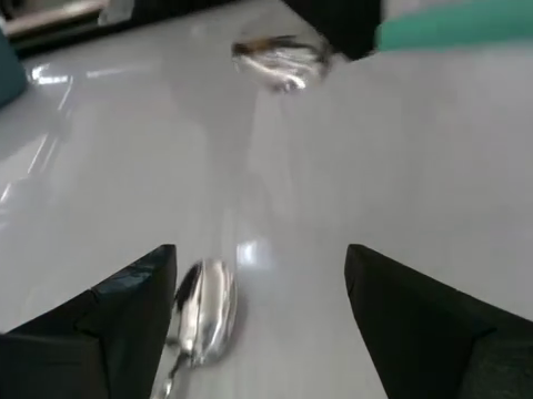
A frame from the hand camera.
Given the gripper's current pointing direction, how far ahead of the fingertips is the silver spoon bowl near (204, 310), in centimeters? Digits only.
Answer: 7.3
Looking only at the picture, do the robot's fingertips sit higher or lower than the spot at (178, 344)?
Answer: higher
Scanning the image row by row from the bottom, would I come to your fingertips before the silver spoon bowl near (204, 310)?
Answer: no
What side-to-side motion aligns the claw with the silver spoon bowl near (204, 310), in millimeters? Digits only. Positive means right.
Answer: -22
